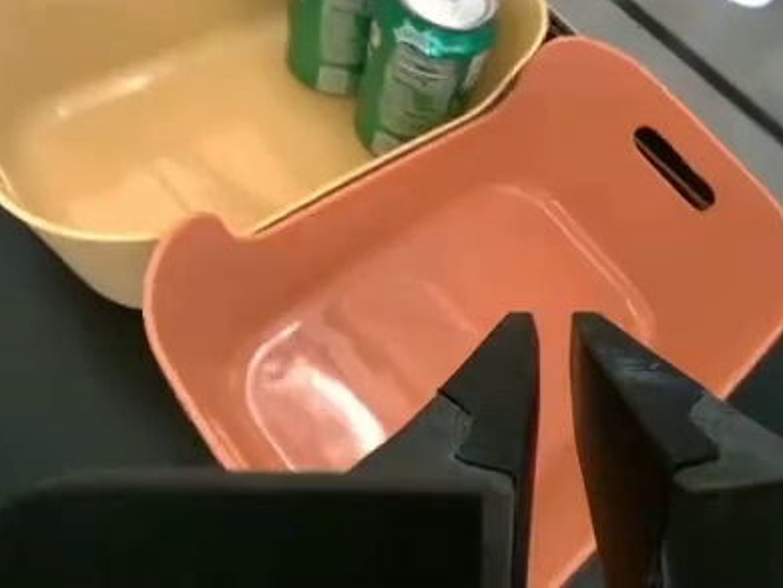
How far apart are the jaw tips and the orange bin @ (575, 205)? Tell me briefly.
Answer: 317 mm, roughly.
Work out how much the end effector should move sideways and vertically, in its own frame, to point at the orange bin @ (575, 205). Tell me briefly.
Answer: It's 43 mm right and 78 mm down.
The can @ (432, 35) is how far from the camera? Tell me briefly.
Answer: Around 324 mm.
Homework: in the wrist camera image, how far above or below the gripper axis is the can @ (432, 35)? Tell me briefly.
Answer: That's 32 mm up, gripper frame.
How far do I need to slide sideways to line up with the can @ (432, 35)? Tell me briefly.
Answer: From here, 39 mm left.
